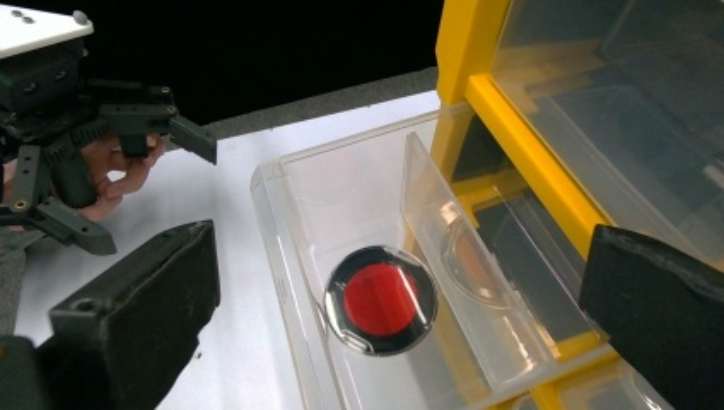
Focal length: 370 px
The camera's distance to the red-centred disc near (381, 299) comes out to 20.1cm.
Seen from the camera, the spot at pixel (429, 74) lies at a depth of 130.9cm.
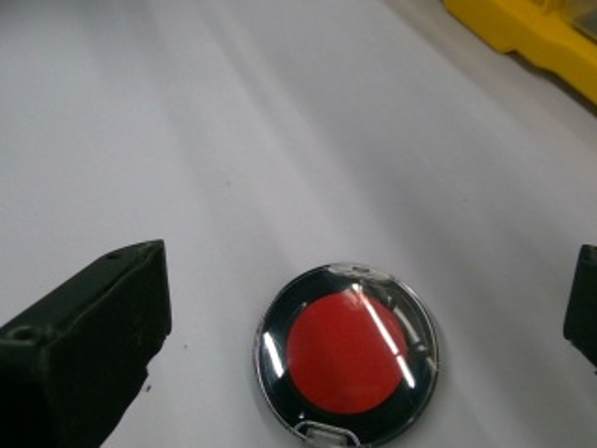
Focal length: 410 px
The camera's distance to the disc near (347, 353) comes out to 13.5cm.
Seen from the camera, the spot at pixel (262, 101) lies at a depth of 21.4cm.
